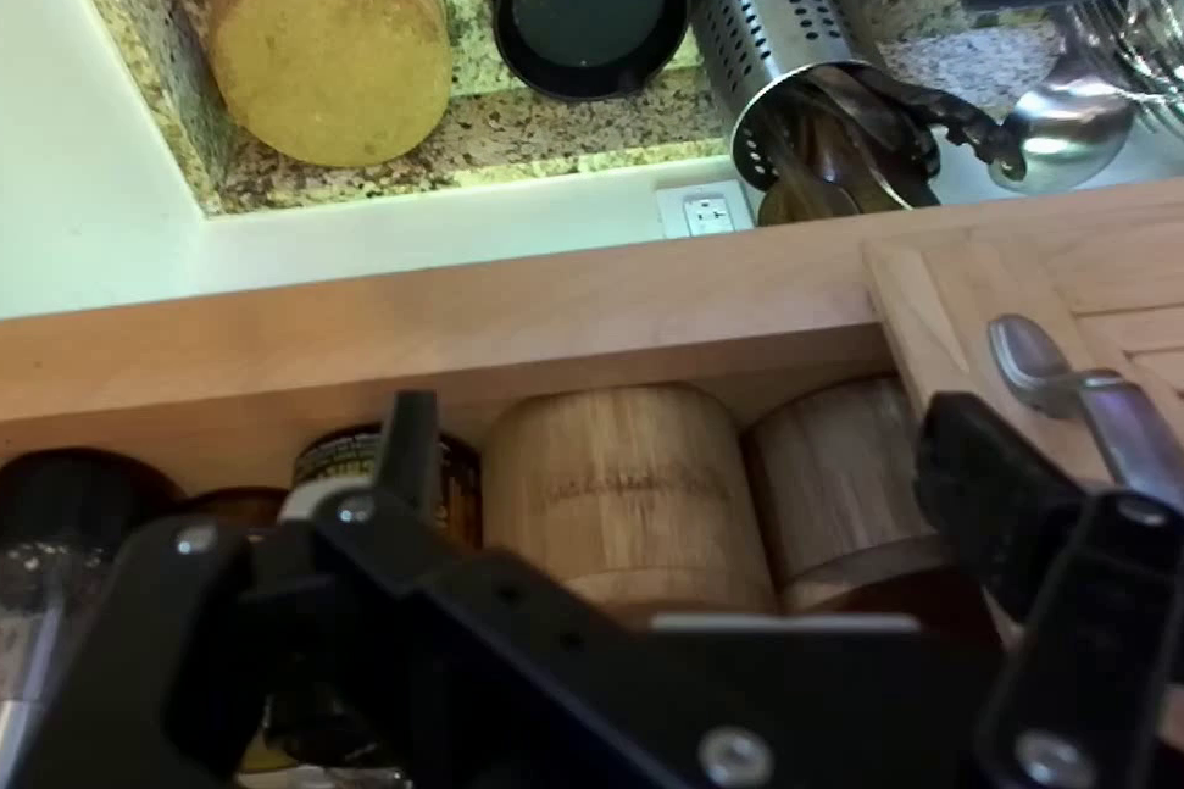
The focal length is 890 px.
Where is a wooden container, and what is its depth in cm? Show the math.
Pixel: (616, 488)
Endpoints: (484, 516), (749, 495)
Apparent size = sqrt((749 - 484)**2 + (516 - 495)**2) = 266 px
True size ~ 7.9 cm
Distance from the camera = focal length * true size / apparent size = 890 * 7.9 / 266 = 26.4 cm
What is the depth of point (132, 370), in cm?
27.2
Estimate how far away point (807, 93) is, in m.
0.59
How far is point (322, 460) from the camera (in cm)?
28.0
